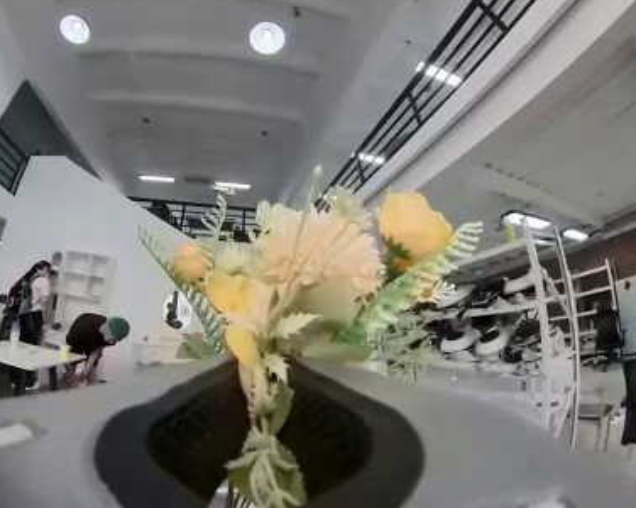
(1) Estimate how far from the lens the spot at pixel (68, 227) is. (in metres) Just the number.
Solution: 2.80
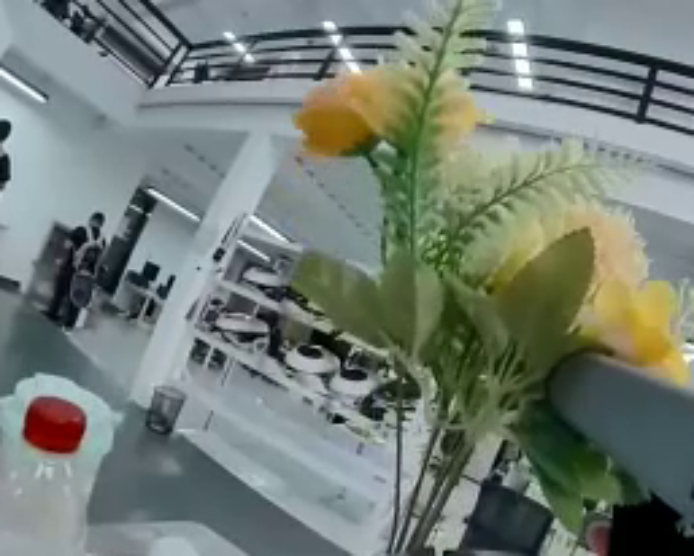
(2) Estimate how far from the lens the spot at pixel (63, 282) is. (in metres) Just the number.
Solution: 5.34
